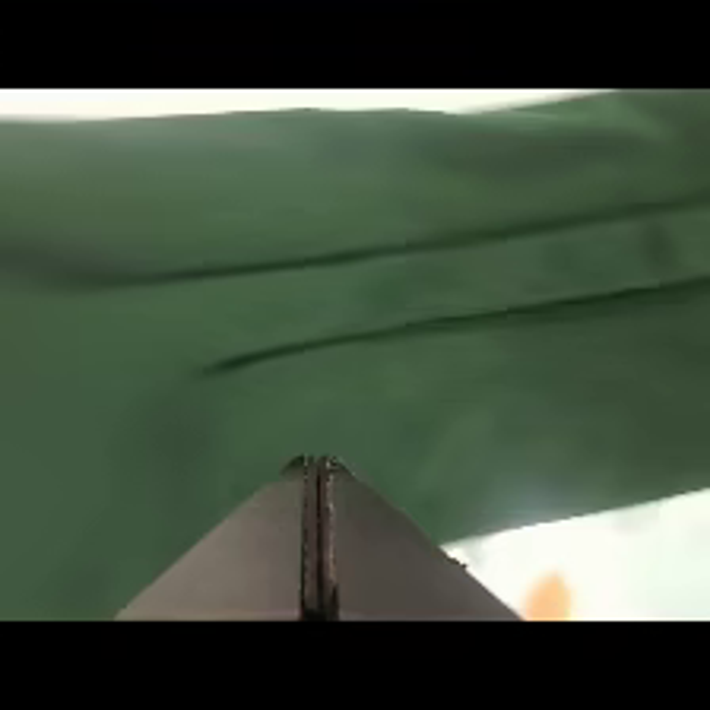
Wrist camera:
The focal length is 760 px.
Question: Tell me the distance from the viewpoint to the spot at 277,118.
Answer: 28.1 centimetres.

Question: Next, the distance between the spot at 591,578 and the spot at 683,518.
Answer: 7.8 centimetres.

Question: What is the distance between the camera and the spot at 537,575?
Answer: 36.6 centimetres.

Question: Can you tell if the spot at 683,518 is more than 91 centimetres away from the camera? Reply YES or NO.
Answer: NO.

